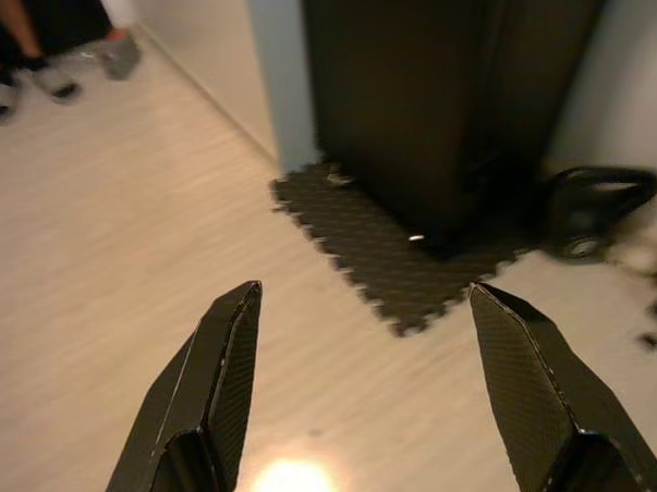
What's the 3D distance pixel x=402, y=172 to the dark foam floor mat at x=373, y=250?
0.200 m
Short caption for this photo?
Gripper above a pale floor
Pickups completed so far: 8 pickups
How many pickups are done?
8 pickups
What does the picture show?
Two dark gripper fingers point over a light floor toward a tall black object on a dark mat with interlocking edges, with someone's feet at the top left.
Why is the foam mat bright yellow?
It isn't yellow; it's dark.
